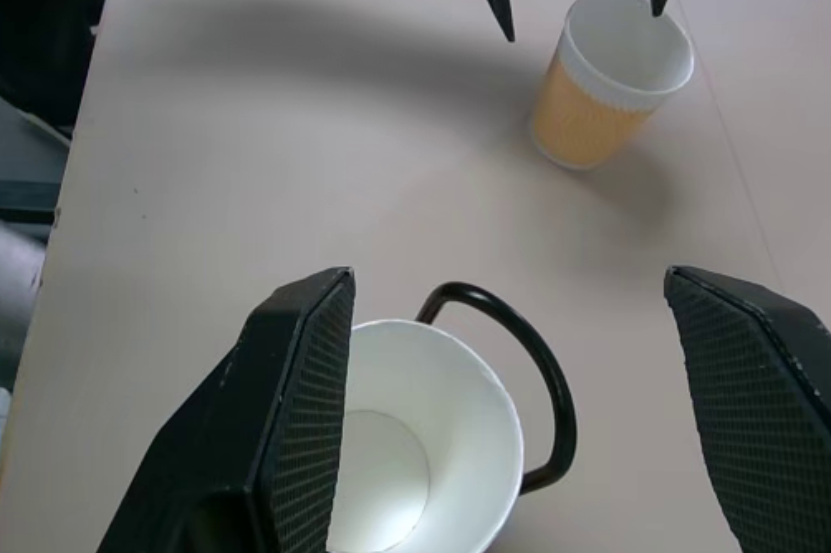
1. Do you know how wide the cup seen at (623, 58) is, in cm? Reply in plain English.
For the cup seen at (623, 58), the width is 6 centimetres.
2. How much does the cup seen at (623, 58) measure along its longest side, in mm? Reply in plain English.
Tip to tip, the cup seen at (623, 58) measures about 94 millimetres.
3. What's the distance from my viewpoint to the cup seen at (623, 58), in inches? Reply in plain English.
The cup seen at (623, 58) is at a depth of 14 inches.
